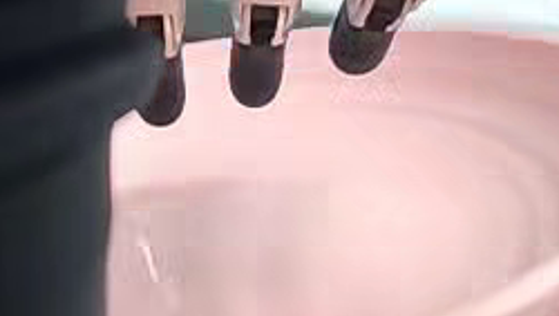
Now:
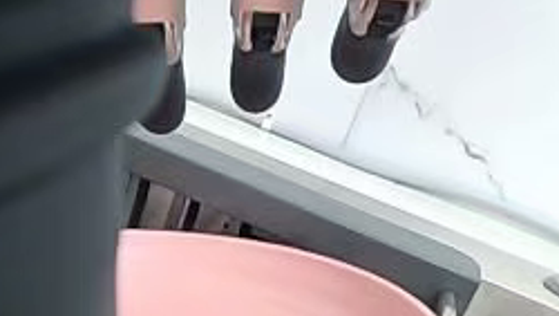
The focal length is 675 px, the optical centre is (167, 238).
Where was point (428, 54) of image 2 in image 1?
out of view
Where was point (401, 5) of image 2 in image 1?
on the gripper
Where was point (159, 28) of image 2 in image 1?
on the gripper
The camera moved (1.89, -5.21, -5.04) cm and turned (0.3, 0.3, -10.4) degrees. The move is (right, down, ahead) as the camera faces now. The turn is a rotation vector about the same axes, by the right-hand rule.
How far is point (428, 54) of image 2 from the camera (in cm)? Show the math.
Match in image 1: out of view, so can't triangulate
Depth ≈ 40.6 cm
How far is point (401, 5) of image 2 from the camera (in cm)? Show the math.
Match in image 1: it moves with the camera, so can't triangulate
Depth ≈ 12.9 cm
